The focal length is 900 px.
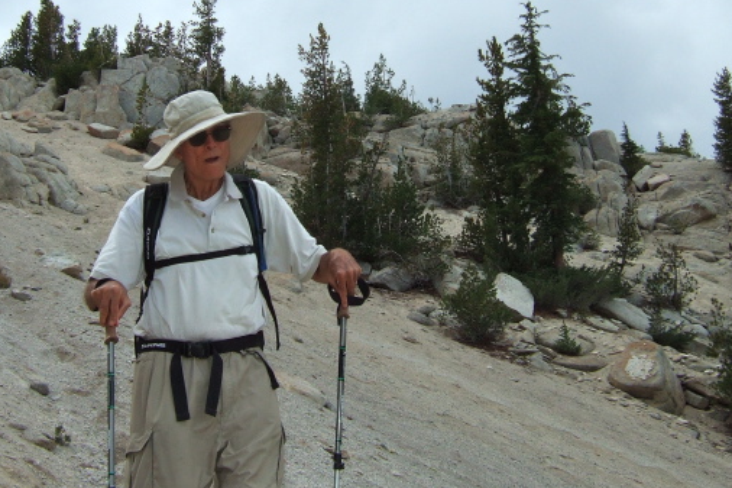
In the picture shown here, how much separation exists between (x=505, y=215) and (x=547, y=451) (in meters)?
10.5

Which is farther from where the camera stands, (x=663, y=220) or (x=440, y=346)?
(x=663, y=220)

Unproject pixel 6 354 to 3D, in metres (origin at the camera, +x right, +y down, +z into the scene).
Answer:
(-3.33, 1.02, 8.16)

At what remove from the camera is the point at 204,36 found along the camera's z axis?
33314mm

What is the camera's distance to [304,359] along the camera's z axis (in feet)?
40.0

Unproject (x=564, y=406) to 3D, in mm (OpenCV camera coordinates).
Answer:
(3099, 2531, 14180)

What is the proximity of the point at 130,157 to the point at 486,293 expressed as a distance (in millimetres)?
13445

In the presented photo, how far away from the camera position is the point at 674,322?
20656 mm

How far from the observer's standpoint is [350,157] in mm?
20529

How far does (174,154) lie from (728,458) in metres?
12.4

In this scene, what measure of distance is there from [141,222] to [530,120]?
19.4 metres

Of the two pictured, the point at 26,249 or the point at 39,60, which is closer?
the point at 26,249

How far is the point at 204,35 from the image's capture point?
33283 millimetres

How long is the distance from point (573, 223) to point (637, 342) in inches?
215

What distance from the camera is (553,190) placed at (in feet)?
70.6

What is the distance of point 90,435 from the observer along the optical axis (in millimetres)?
6831

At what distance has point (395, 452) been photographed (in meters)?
9.30

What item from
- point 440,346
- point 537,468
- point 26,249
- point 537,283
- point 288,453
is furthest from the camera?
point 537,283

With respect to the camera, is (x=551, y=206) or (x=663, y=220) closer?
(x=551, y=206)

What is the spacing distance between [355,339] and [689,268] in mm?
18403

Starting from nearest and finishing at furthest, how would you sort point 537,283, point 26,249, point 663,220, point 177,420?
point 177,420 → point 26,249 → point 537,283 → point 663,220

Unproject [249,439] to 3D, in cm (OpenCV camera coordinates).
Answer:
(-46, 77, 354)

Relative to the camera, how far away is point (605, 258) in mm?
26532
